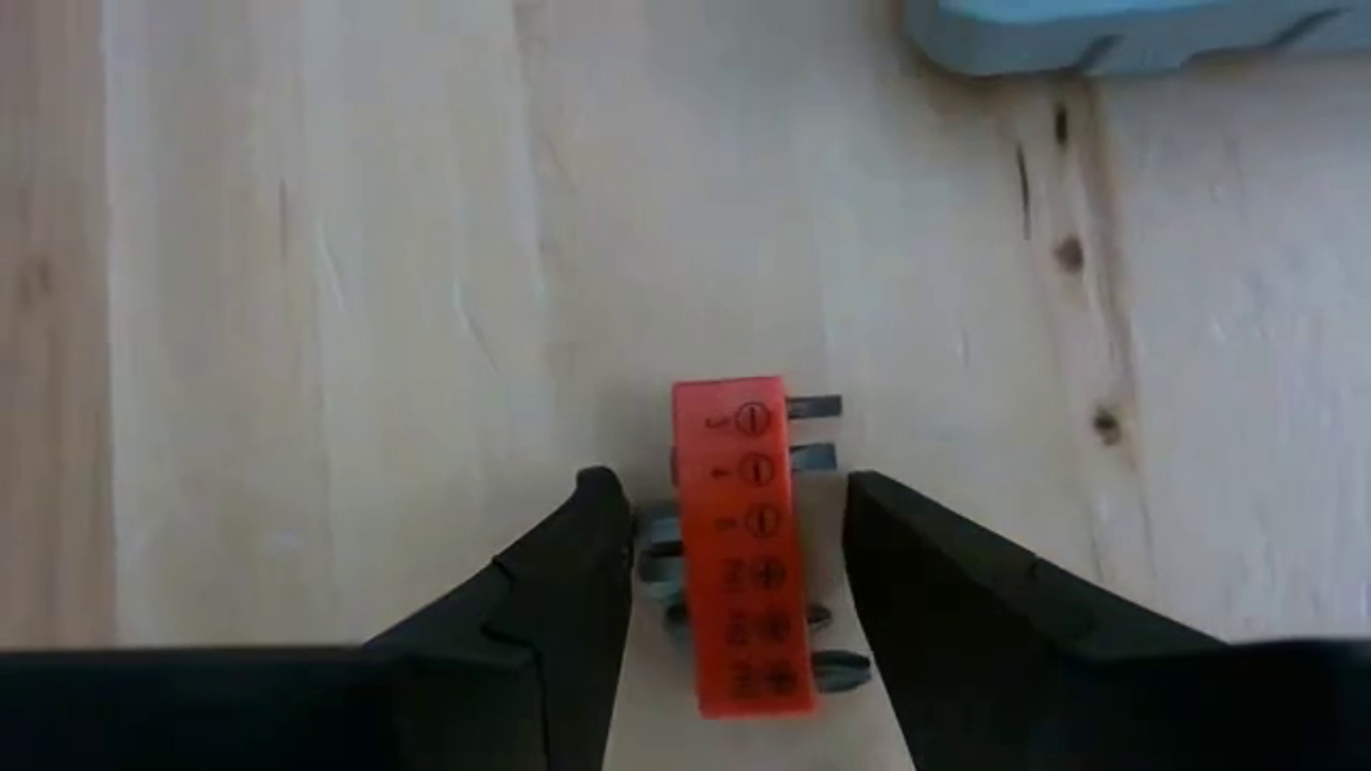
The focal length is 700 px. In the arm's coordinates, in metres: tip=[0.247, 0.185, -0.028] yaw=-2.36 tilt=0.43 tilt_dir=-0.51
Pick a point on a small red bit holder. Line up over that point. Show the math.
Small red bit holder: at (744, 545)
Going straight down, the gripper lands at: (754, 506)
Gap right in the picture ≈ -0.001 m
Gap up in the picture ≈ -0.004 m
Picture right, in the arm's axes = (cos(yaw), sin(yaw)) = (cos(-2.36), sin(-2.36)) = (-0.710, -0.704)
Picture up, in the arm's axes = (-sin(yaw), cos(yaw)) = (0.704, -0.710)
Move = gap right * picture right + gap up * picture up = -0.001 * (-0.710, -0.704) + (-0.004) * (0.704, -0.710) = (-0.002, 0.004) m
New position = tip + move = (0.247, 0.185) + (-0.002, 0.004) = (0.245, 0.189) m
Distance to move = sqrt((-0.002)^2 + 0.004^2) = 0.004 m
Lined up before moving (within 0.02 m)? 0.004 < 0.02, so yes
